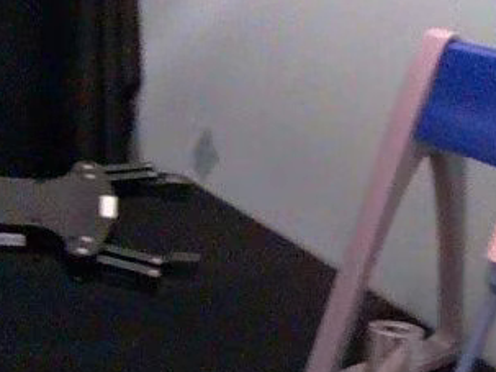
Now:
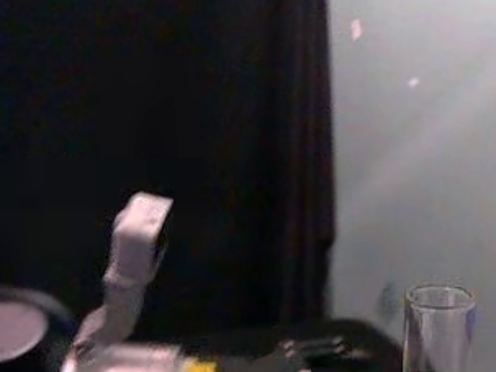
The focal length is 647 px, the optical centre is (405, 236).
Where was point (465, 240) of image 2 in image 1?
[294, 76]
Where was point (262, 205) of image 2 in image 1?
[48, 39]
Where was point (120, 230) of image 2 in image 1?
out of view
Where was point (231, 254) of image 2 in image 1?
[10, 97]
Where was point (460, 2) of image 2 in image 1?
out of view
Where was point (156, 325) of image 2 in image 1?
out of view
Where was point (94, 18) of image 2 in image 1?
out of view
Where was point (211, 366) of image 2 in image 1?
out of view
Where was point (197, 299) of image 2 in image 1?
out of view
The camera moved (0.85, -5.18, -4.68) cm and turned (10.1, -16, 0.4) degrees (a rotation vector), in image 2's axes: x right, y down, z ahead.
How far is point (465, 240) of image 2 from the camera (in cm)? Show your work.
Same point in image 1: (294, 76)
Lens distortion: small
Corrected for the turn = (294, 76) rotated by (-10.1, 16, -0.4) degrees = (476, 195)
Shift in y = 195 − 240 = -45 px
Pixels from centre = 195 − 236 = -41 px
Depth = (focal length × move down − pixels from centre × move ahead) ÷ shift = (647 × (-5.18) − (-41) × (-4.68)) ÷ (-45) = (-3351.46 − 191.88) ÷ (-45) = -3543.34 ÷ (-45) = 78.7 cm
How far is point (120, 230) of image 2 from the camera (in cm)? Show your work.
Same point in image 1: out of view, so can't triangulate
Depth by eye ≈ 38.4 cm
